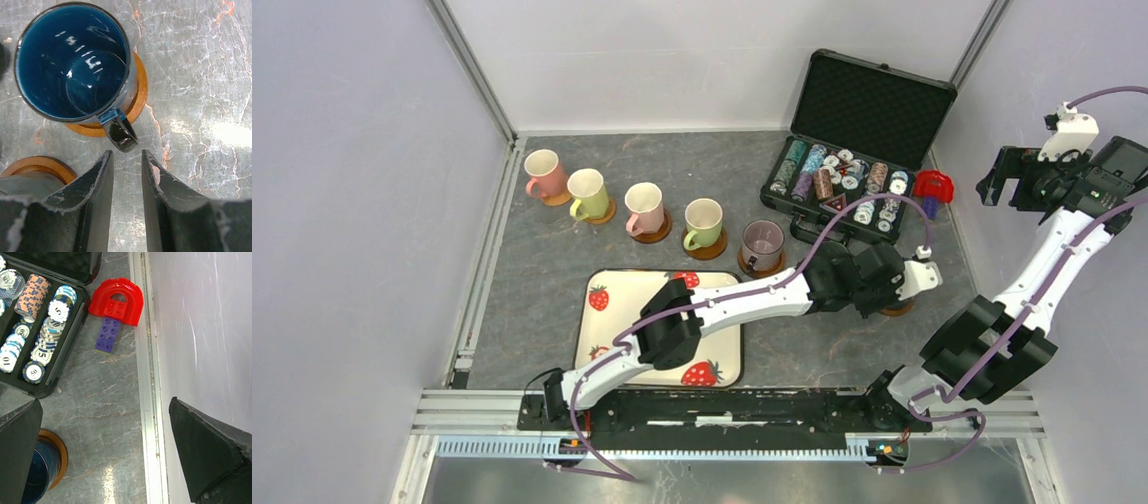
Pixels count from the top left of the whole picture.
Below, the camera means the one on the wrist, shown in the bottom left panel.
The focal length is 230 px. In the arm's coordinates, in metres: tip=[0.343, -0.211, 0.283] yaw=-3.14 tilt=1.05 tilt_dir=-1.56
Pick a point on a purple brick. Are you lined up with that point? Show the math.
Purple brick: at (107, 335)
Going straight down, the gripper lands at: (107, 412)
Error right in the image ≈ 0.000 m
Error up in the image ≈ 0.141 m
Image right, in the arm's axes = (cos(yaw), sin(yaw)) = (cos(-3.14), sin(-3.14)) = (-1.000, -0.002)
Image up, in the arm's axes = (-sin(yaw), cos(yaw)) = (0.002, -1.000)
Move = error right × image right + error up × image up = 0.000 × (-1.000, -0.002) + 0.141 × (0.002, -1.000) = (0.000, -0.141) m
New position = tip + move = (0.343, -0.211) + (0.000, -0.141) = (0.343, -0.352) m
Length of the move = √(0.000² + (-0.141)²) = 0.141 m
Lined up (within 0.02 m)? 0.141 ≥ 0.02, so no
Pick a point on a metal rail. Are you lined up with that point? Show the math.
Metal rail: at (148, 383)
Going straight down, the gripper lands at: (107, 412)
Error right in the image ≈ 0.077 m
Error up in the image ≈ 0.054 m
Image right, in the arm's axes = (cos(yaw), sin(yaw)) = (cos(-3.14), sin(-3.14)) = (-1.000, -0.002)
Image up, in the arm's axes = (-sin(yaw), cos(yaw)) = (0.002, -1.000)
Move = error right × image right + error up × image up = 0.077 × (-1.000, -0.002) + 0.054 × (0.002, -1.000) = (-0.077, -0.054) m
New position = tip + move = (0.343, -0.211) + (-0.077, -0.054) = (0.266, -0.265) m
Length of the move = √((-0.077)² + (-0.054)²) = 0.094 m
Lined up (within 0.02 m)? 0.094 ≥ 0.02, so no
